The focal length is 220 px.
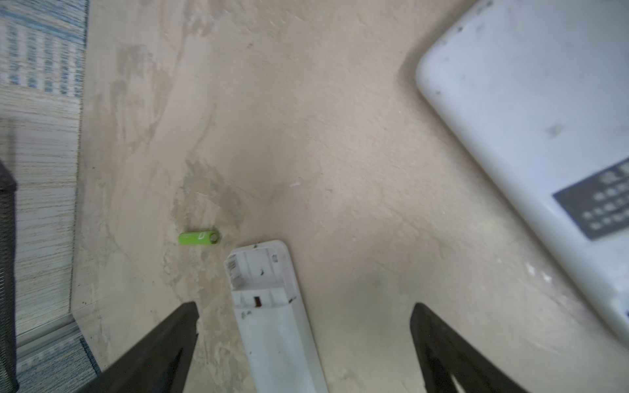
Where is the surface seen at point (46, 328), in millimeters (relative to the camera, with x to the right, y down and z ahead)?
(-497, 254, 428)

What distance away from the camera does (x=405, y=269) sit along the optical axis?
115mm

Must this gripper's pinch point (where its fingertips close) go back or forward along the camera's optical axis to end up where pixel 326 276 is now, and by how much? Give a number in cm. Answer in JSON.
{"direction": "forward", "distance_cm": 4.5}

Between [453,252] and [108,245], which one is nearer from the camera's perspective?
[453,252]

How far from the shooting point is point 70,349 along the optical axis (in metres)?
0.44

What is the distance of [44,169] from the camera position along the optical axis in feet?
1.05

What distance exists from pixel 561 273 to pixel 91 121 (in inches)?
17.21

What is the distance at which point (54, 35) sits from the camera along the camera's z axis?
0.884 ft

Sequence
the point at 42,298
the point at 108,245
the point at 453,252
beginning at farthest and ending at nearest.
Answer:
the point at 42,298, the point at 108,245, the point at 453,252

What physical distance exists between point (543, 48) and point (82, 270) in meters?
0.55

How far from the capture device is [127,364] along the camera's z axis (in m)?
0.06

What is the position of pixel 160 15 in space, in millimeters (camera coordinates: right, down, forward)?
(-123, -142, 192)

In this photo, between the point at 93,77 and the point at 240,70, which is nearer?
the point at 240,70

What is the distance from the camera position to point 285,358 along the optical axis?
13.9 cm

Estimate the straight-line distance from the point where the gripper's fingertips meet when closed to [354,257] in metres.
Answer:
0.05

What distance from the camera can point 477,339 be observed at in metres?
0.10

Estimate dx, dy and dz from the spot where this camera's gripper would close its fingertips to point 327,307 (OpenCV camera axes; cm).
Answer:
(1.7, 2.0, 4.7)

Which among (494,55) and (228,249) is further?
(228,249)

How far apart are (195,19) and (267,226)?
16.0 centimetres

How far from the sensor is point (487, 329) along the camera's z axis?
0.10 meters

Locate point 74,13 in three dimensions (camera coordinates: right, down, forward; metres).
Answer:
(-0.283, -0.205, 0.273)

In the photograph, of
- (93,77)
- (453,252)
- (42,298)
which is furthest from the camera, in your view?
(42,298)

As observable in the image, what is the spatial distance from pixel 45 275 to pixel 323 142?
1.822 ft

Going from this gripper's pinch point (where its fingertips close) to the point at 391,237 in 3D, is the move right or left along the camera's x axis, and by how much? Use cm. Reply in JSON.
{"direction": "right", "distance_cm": 4.8}

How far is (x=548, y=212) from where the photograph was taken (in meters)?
0.07

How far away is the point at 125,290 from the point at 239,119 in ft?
0.93

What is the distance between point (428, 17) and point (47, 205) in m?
0.52
